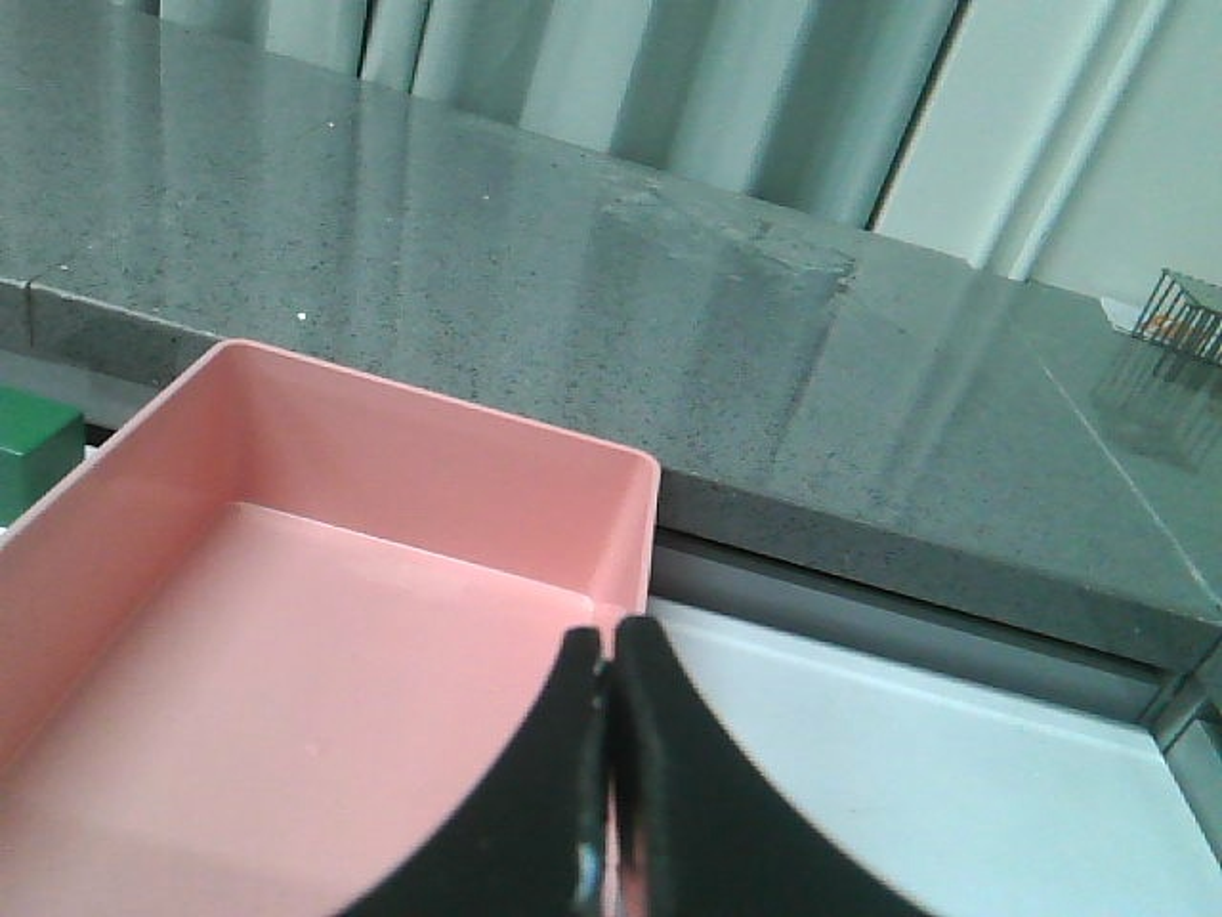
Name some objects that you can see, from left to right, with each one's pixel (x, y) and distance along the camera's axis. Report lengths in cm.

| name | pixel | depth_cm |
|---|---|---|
| pink plastic bin | [258, 648] | 45.2 |
| white curtain | [808, 106] | 105.6 |
| black wire basket | [1182, 314] | 98.8 |

